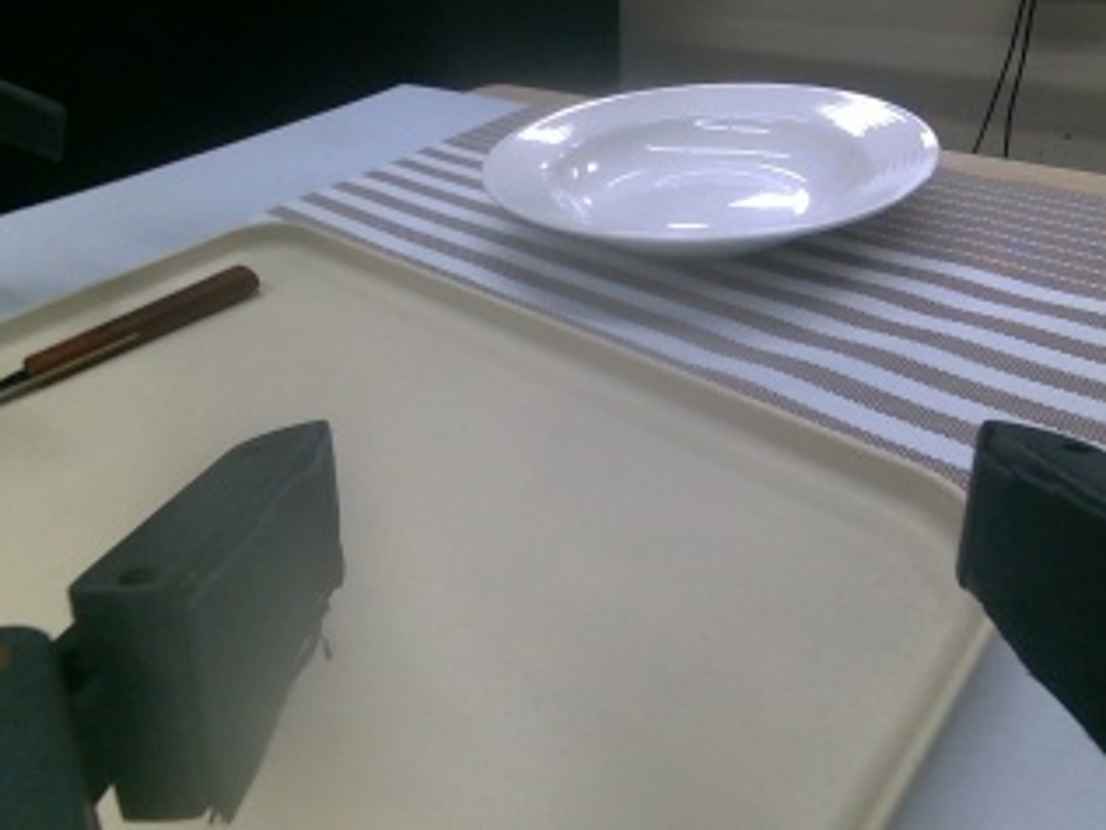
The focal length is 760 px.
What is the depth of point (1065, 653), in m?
0.08
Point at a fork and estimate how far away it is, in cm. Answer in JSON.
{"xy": [68, 365], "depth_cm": 30.6}
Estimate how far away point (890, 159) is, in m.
0.34
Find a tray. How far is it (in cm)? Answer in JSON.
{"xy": [540, 516], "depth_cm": 22.0}
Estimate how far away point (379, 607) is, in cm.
19.9
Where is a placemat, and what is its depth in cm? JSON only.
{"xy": [1065, 320], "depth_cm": 28.0}
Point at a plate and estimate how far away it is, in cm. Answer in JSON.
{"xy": [715, 159], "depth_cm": 41.8}
